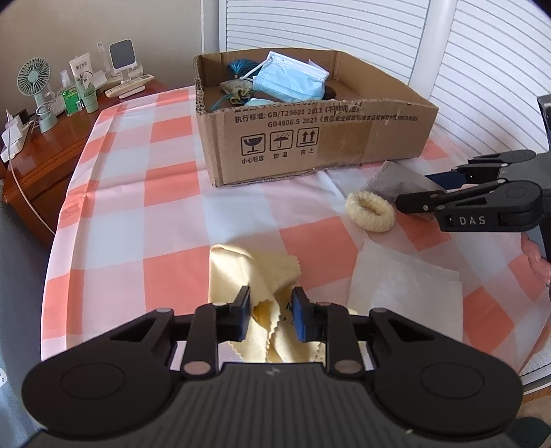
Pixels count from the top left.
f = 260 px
<question>What is the depth value of the surface at (271,291)? No need to be exact. Say it as you would aloud.</question>
<answer>Fourteen centimetres</answer>
<question>Report the depth value at the surface at (225,83). No need to be exact. Say it as you would aloud.</question>
<answer>Thirty-two centimetres</answer>
<question>Quick sanity check: the surface at (120,294) more than 26 centimetres out from the camera?</question>
<answer>No</answer>
<question>How far back from the lens is the surface at (187,281)? No need to be exact. Say it as you would aloud.</question>
<answer>Eighteen centimetres</answer>
<question>Let me know the depth of the surface at (458,262). No need to be exact. Say it as you would aloud.</question>
<answer>Nineteen centimetres</answer>
